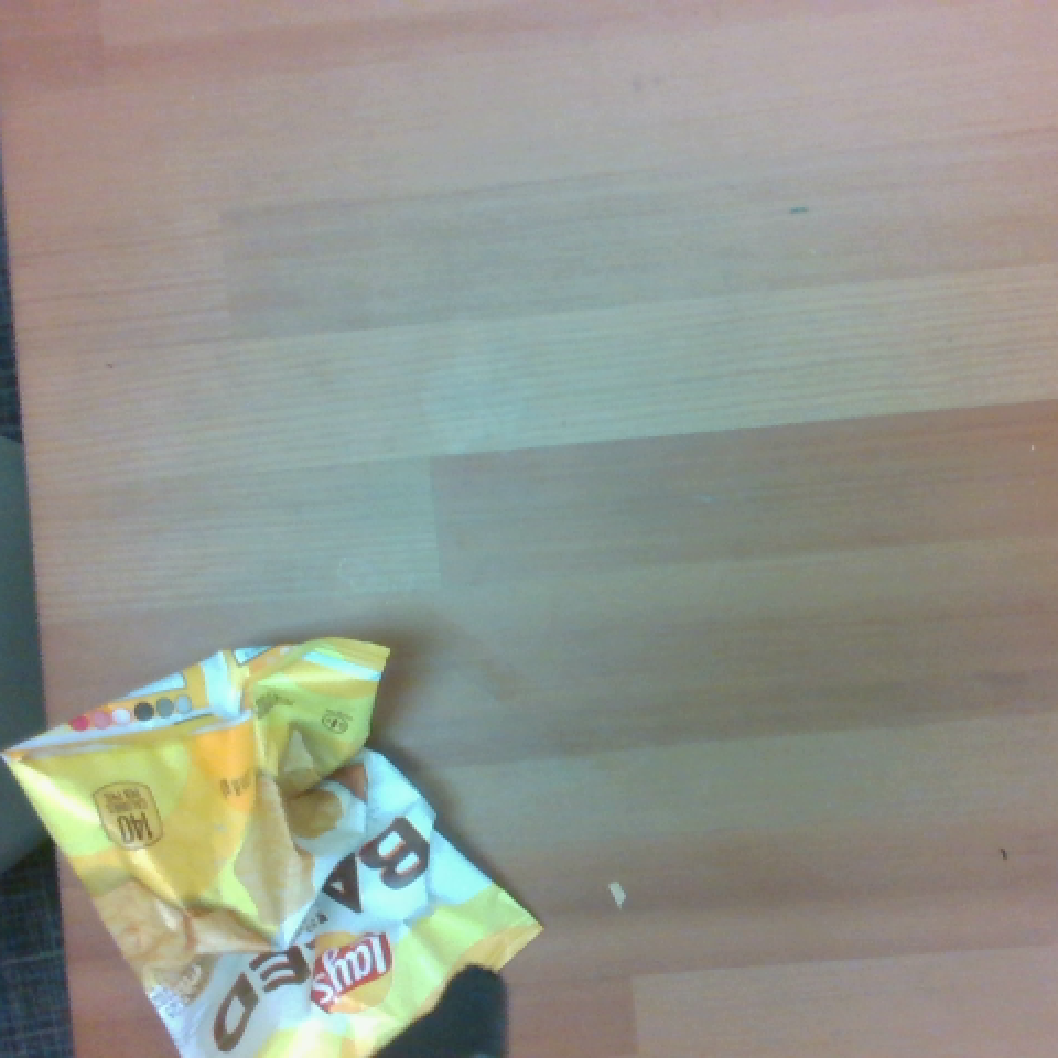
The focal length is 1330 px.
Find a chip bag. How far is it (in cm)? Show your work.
Location: (272, 876)
Edge pixels: (118, 940), (407, 781)
Span in the image = sqrt((407 - 118)**2 + (940 - 781)**2) = 330 px
Real span ~ 9.8 cm
Distance = focal length * real span / span in the image = 1330 * 9.8 / 330 = 39.5 cm
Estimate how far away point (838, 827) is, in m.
0.442
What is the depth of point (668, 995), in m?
0.442
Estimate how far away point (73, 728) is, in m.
0.383
